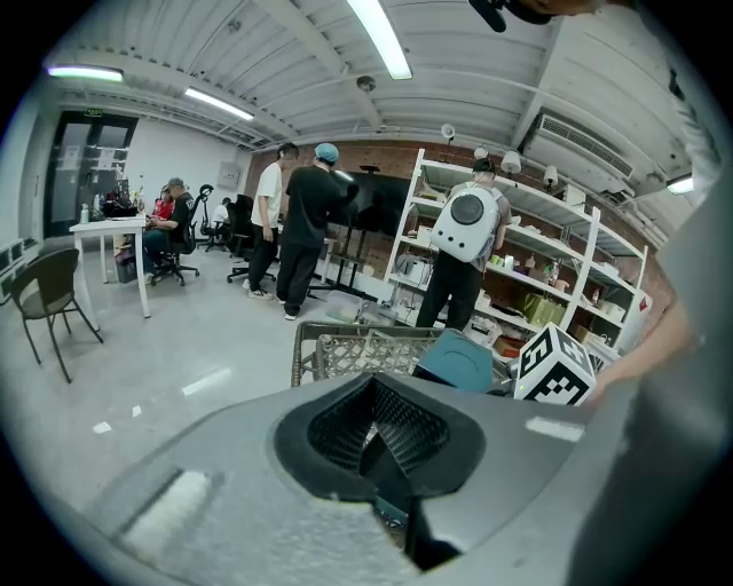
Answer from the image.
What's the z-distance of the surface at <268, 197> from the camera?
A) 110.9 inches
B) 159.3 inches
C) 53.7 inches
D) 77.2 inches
C)

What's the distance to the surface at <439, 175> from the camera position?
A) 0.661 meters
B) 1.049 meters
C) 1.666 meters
C)

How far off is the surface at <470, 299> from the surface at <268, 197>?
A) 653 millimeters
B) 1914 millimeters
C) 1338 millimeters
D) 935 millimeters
B)

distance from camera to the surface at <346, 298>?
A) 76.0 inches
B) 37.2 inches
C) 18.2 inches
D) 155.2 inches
A)

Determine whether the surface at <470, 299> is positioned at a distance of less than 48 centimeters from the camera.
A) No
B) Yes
A)

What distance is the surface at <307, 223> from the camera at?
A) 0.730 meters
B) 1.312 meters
B)

